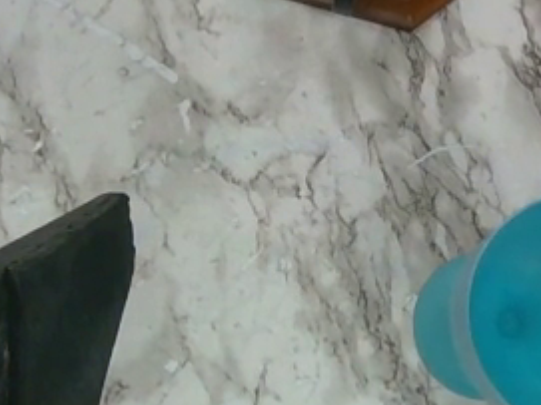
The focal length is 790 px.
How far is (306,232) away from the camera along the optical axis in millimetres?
419

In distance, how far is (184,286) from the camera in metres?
0.42

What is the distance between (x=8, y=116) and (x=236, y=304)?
0.510 feet

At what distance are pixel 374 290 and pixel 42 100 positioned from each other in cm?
20.2

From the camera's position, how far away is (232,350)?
1.349 ft

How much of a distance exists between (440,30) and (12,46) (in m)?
0.23

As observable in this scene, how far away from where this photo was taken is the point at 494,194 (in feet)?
1.37

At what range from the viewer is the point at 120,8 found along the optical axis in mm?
445

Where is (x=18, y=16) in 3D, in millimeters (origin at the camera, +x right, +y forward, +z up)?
(-136, 446, 102)

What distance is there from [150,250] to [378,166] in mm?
125

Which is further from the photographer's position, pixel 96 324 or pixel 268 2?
pixel 268 2

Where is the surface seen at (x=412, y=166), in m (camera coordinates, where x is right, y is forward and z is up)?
(0.077, 0.423, 0.019)

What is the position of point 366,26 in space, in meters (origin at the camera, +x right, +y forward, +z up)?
(0.054, 0.437, 0.099)

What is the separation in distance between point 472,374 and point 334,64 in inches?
8.71

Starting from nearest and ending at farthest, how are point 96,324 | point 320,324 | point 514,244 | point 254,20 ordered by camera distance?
point 96,324
point 514,244
point 320,324
point 254,20

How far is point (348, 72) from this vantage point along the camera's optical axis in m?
0.43

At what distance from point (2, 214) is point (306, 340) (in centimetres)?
16.7

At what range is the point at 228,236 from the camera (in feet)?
1.38

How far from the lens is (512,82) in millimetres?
428

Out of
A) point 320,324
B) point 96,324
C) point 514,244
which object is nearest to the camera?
point 96,324

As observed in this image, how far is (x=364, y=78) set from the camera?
43.2 cm

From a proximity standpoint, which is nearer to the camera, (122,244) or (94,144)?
(122,244)
